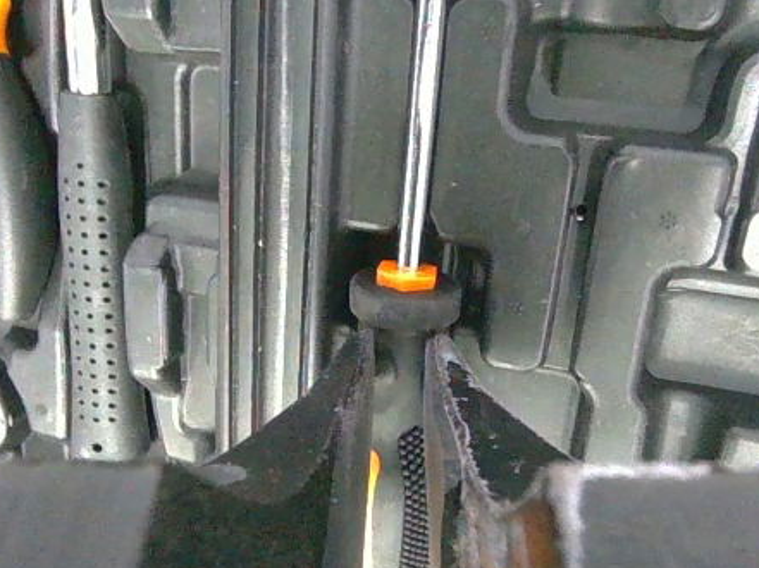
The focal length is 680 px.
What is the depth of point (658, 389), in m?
0.14
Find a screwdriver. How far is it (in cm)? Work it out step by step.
Position in the image: (109, 415)
Edges: (58, 155), (127, 152)
Span in pixels = sqrt((127 - 58)^2 + (155 - 152)^2) = 69 px
Real span ≈ 1.6 cm
Distance = focal length * real span / span in pixels = 680 * 1.6 / 69 = 15.8 cm
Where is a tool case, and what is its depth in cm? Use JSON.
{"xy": [691, 178], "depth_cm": 12.3}
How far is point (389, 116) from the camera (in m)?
0.13
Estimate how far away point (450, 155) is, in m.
0.13
